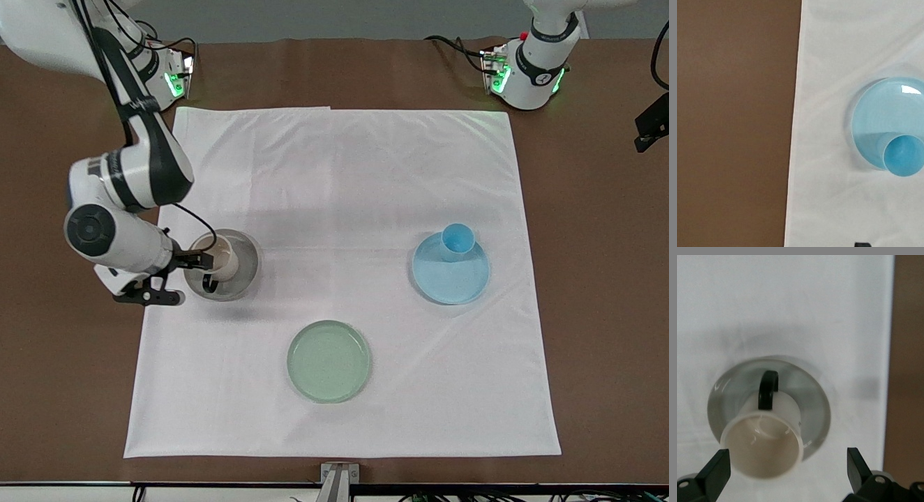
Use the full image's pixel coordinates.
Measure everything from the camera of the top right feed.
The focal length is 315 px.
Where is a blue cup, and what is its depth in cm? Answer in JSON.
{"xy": [905, 155], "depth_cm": 58.7}
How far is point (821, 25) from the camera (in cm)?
59.7
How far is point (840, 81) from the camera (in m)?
0.61
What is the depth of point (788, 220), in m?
0.66
